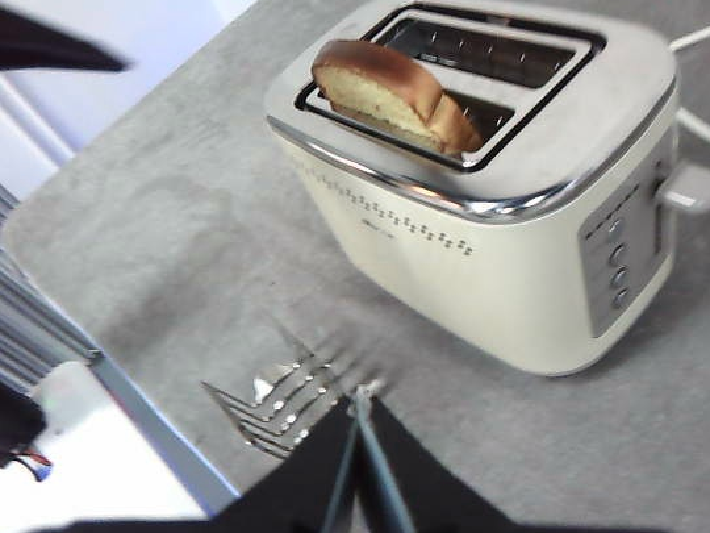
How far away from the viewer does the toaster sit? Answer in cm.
~29 cm.
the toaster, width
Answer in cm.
~28 cm.
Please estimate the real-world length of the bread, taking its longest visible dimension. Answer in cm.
~9 cm.
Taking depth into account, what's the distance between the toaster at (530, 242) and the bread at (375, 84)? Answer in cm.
~11 cm.
